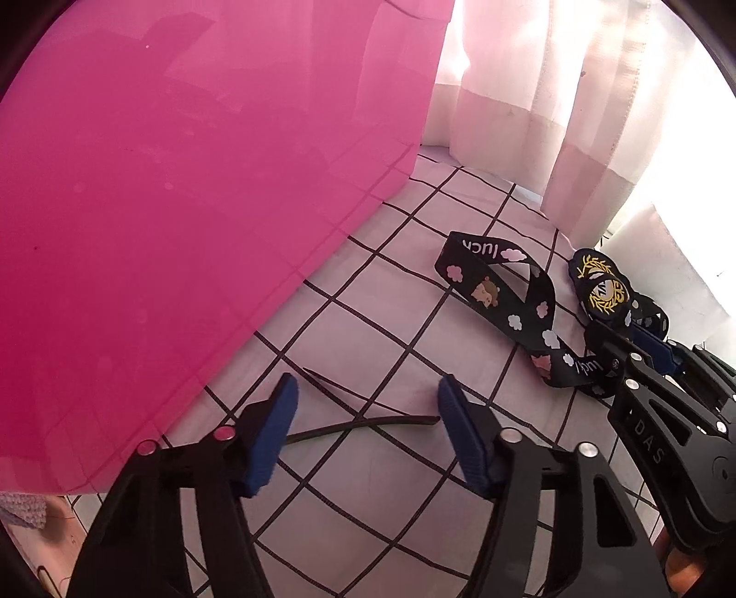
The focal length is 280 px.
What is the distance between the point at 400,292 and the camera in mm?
124

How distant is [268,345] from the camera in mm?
112

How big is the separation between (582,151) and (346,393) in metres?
0.200

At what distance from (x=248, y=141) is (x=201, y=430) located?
10.5cm

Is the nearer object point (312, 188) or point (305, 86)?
point (305, 86)

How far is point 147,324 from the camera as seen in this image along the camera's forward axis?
6.5cm

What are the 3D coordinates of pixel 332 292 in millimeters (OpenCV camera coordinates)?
(-16, -7, 125)

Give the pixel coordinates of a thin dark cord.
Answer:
(368, 423)

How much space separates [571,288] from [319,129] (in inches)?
5.73

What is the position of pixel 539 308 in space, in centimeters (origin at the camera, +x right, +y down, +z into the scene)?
(8.1, 0.0, 11.6)

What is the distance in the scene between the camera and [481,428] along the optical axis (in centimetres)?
7.4

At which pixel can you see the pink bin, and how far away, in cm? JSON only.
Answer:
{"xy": [161, 184], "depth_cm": 4.6}

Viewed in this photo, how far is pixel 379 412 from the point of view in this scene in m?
0.099

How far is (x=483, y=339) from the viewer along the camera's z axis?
0.113m

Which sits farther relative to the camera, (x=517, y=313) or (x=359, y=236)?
(x=359, y=236)

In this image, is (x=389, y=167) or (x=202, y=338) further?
(x=389, y=167)

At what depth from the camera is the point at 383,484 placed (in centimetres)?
8.6

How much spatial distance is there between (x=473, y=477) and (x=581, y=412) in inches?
2.87

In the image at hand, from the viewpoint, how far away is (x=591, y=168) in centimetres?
12.4
